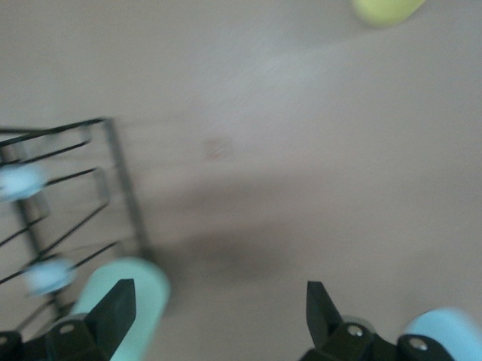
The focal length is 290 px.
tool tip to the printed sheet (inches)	No printed sheet in this image
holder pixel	126,178
